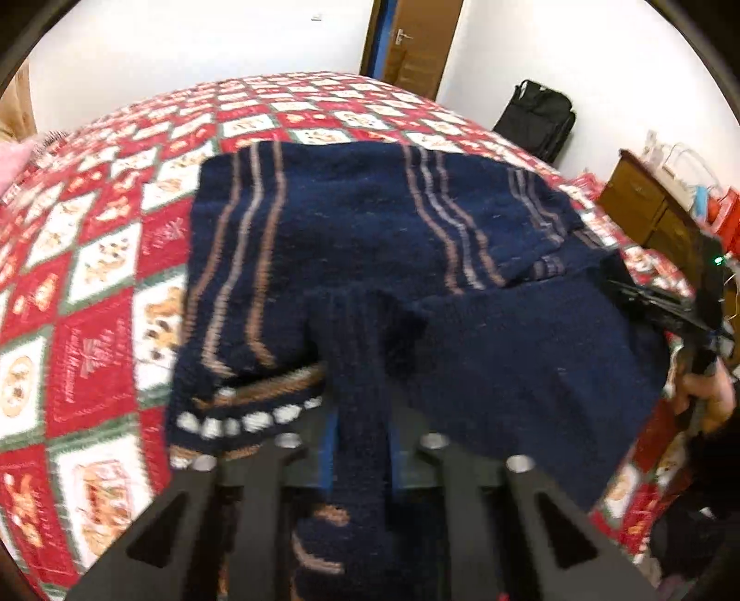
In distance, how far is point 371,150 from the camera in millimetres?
207

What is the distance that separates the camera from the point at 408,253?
0.511 feet

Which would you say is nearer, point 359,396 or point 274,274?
point 359,396

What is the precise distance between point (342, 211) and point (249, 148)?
110 mm

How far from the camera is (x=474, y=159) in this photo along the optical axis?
9.89 inches

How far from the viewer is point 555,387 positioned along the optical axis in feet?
0.442

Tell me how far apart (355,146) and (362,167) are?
0.029 metres

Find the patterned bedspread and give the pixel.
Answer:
[93,301]

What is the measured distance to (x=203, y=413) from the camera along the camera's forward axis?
0.099 m

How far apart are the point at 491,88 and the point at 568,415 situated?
2680 mm

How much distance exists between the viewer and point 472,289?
6.37 inches

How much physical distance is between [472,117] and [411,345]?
274.3cm

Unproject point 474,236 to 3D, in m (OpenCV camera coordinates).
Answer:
(0.080, -0.056, 0.185)

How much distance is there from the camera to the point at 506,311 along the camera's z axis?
15.8cm

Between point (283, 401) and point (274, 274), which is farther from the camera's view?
point (274, 274)

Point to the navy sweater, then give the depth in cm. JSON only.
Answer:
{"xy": [370, 241], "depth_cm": 15.1}

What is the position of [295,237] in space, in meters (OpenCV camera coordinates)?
(-0.034, -0.040, 0.139)

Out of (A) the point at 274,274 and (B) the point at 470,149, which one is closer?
(A) the point at 274,274

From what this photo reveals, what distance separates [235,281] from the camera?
12.7 cm
